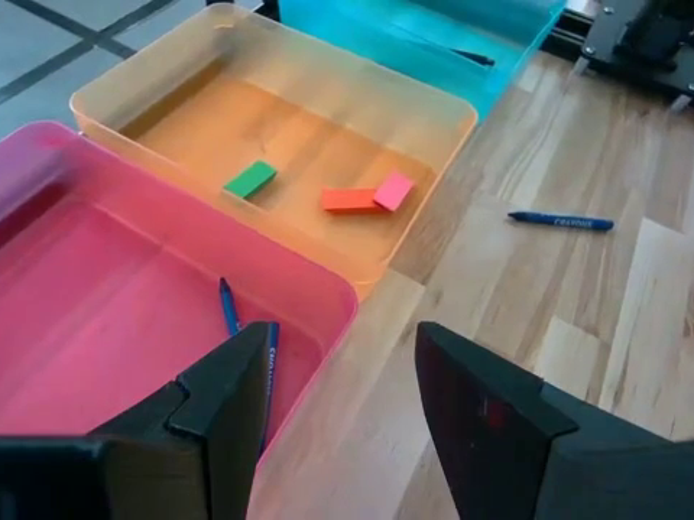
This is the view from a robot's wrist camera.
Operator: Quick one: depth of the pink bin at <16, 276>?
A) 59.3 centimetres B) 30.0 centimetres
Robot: B) 30.0 centimetres
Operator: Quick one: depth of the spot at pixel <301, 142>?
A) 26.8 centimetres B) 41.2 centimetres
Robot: B) 41.2 centimetres
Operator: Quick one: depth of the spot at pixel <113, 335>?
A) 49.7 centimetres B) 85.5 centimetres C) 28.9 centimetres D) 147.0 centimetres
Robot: C) 28.9 centimetres
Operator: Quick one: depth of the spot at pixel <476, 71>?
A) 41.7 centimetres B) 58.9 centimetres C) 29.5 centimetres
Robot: A) 41.7 centimetres
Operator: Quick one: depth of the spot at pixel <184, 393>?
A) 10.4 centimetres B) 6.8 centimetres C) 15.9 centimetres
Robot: B) 6.8 centimetres
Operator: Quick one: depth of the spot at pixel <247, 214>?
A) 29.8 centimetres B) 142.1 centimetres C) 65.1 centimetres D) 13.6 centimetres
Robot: A) 29.8 centimetres
